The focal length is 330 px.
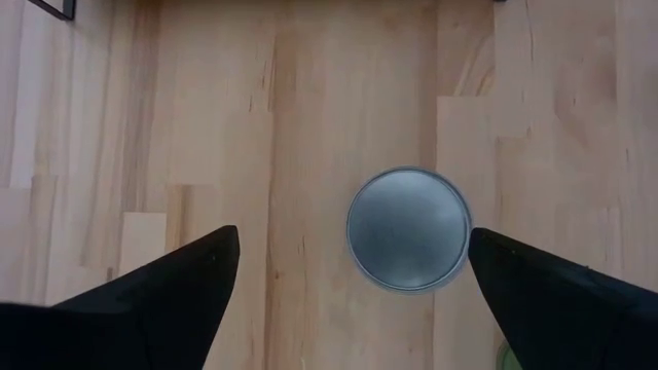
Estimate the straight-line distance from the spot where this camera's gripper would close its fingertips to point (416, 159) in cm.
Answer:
18.0

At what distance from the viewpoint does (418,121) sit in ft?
0.91

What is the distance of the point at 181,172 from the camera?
0.29 meters

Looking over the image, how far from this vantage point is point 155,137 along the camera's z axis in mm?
298

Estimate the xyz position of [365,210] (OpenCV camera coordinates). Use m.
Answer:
(0.018, 0.012, 0.179)

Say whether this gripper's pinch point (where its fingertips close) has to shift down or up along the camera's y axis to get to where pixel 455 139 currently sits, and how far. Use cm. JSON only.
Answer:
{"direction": "up", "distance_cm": 6.0}

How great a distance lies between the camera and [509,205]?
10.42 inches

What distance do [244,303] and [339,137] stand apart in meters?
0.16

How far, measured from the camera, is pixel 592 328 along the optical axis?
6.4cm

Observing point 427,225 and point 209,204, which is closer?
point 427,225

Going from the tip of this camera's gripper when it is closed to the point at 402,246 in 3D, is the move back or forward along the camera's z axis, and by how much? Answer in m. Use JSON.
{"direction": "forward", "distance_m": 0.066}

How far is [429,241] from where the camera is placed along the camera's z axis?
174 mm

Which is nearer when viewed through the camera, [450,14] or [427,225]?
[427,225]

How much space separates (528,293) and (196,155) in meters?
0.28

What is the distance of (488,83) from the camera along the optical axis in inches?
10.73

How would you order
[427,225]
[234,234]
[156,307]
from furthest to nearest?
1. [427,225]
2. [234,234]
3. [156,307]

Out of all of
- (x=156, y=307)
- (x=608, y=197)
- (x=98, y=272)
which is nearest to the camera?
(x=156, y=307)

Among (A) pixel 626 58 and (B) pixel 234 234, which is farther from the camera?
(A) pixel 626 58

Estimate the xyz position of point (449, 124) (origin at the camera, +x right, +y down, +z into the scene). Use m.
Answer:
(0.097, -0.053, 0.273)

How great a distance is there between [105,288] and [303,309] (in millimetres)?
227

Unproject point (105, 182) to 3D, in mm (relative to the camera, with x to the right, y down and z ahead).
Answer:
(-205, -6, 300)

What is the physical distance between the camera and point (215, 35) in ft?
0.98

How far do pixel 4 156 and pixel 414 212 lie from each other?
0.38 meters

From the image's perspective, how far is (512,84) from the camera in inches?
10.66

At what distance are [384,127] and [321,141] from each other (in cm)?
5.4

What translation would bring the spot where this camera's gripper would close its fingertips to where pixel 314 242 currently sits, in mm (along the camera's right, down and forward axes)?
(-25, 25, 168)

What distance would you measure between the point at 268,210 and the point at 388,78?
0.15 m
